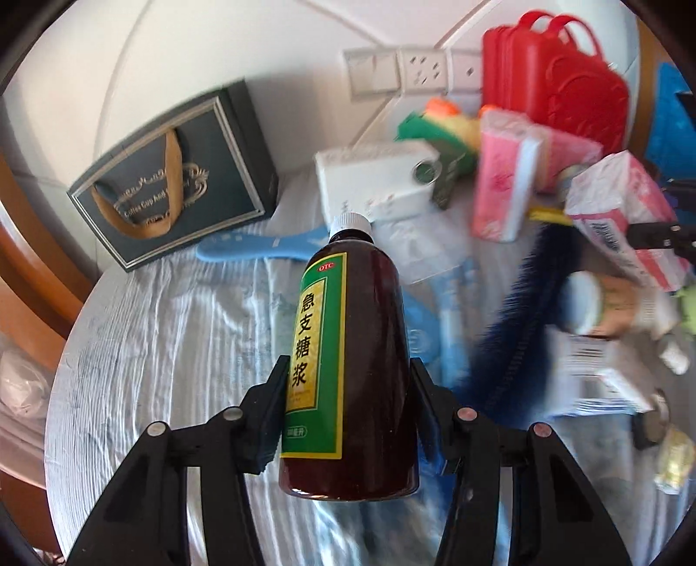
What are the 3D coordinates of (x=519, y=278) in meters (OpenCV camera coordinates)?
(0.156, -0.014, 0.205)

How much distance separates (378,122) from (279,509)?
484 millimetres

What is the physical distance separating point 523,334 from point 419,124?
25.6cm

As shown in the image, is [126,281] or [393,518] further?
[126,281]

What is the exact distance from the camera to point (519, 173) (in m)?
0.174

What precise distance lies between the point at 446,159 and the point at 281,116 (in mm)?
253

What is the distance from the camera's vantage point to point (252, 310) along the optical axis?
23.5 centimetres

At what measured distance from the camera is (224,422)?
2.77 inches

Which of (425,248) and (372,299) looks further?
(425,248)

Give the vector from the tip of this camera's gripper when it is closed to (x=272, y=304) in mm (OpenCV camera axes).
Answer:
(-65, -26, 102)

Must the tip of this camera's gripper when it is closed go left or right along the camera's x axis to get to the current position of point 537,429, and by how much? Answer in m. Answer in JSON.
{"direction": "right", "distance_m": 0.061}

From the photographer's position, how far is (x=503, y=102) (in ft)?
0.849

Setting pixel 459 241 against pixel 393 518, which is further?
pixel 459 241

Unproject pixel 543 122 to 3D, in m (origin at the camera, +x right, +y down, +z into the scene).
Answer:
(0.268, -0.234, 0.230)

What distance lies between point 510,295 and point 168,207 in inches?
15.07

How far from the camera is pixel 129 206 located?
0.246 meters

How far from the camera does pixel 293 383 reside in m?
0.098

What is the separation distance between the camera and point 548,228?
21.3 centimetres

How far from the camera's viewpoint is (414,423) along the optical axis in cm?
9.2

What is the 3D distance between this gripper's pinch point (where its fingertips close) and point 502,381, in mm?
111

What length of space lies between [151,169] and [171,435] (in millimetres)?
297

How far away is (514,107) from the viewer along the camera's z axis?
0.811 ft

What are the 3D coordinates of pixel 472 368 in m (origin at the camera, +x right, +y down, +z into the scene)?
(0.087, 0.051, 0.166)

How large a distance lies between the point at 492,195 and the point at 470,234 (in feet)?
0.175

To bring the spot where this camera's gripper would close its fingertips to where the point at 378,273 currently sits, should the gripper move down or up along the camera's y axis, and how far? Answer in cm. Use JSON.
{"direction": "up", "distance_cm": 4.4}

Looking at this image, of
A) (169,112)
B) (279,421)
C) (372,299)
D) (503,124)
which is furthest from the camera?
(169,112)

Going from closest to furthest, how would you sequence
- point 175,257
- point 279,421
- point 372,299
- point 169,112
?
point 279,421
point 372,299
point 169,112
point 175,257
